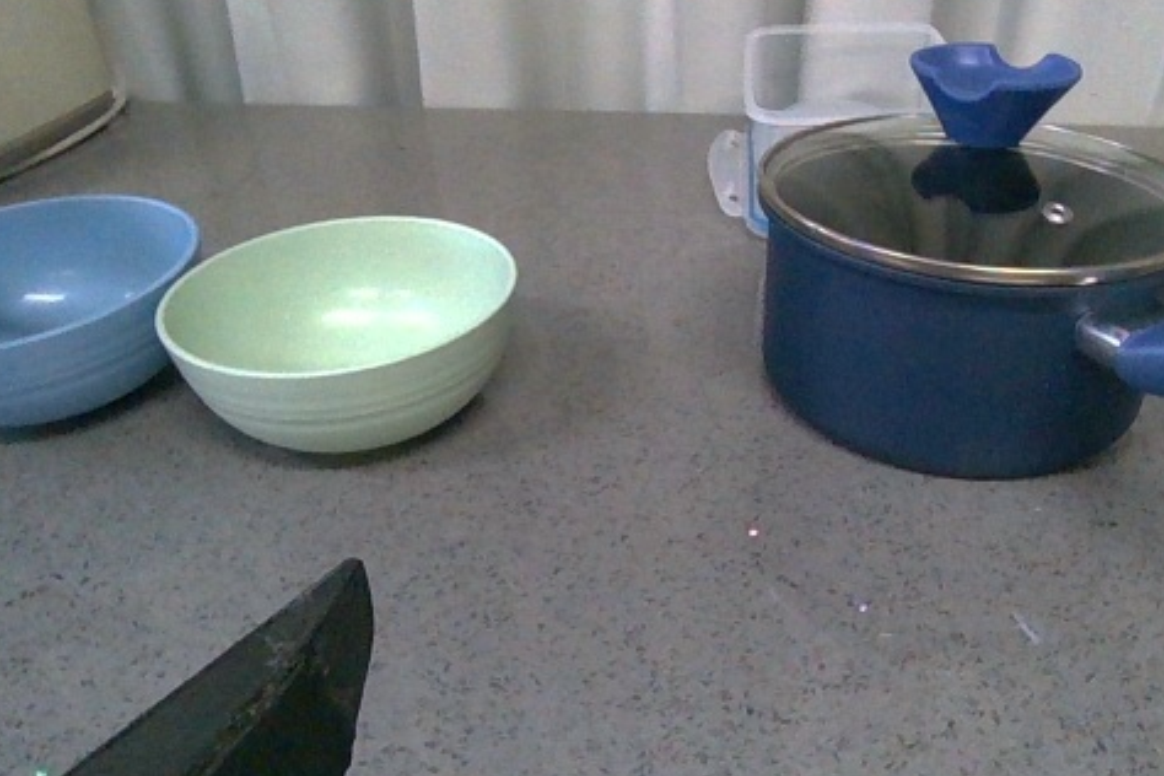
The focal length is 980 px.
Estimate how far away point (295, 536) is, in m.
0.346
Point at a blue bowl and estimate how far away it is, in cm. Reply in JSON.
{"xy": [50, 288], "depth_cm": 46.2}
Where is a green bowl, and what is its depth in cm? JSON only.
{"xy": [335, 337], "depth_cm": 44.0}
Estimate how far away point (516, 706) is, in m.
0.282
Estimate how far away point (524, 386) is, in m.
0.430
